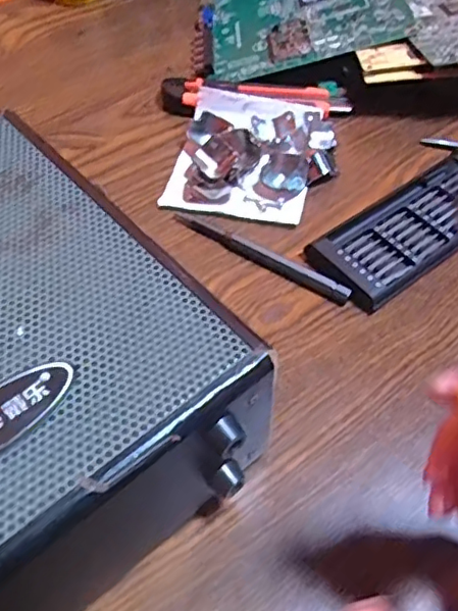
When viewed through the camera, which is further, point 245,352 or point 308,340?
point 308,340

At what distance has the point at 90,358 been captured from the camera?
0.840 feet

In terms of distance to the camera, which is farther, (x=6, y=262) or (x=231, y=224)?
(x=231, y=224)

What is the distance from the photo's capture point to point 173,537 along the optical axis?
306 millimetres

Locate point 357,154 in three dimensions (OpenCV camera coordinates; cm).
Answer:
(10.3, -12.0, 47.7)

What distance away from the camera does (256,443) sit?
0.31 m

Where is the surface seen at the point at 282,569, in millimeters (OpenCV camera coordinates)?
(26, 127, 298)

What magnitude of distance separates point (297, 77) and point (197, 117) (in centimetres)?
10.6

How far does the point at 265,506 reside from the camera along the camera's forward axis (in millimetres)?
316

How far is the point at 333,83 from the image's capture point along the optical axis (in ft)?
1.69

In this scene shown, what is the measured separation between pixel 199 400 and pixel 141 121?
1.071 ft

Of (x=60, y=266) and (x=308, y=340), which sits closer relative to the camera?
(x=60, y=266)

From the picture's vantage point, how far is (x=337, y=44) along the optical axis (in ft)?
1.66

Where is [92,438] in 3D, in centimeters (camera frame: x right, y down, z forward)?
(-5.2, 5.0, 23.4)

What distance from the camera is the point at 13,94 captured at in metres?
0.52

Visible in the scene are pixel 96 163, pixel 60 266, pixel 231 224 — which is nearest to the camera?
pixel 60 266

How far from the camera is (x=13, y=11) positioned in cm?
60.0

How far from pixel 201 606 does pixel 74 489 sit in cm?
10.6

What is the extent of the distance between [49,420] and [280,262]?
20.3cm

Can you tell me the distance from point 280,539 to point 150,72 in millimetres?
421

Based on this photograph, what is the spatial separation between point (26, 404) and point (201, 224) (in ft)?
0.70

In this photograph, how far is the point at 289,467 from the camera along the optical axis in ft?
1.07

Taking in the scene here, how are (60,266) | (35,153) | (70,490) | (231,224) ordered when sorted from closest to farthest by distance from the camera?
(70,490)
(60,266)
(35,153)
(231,224)
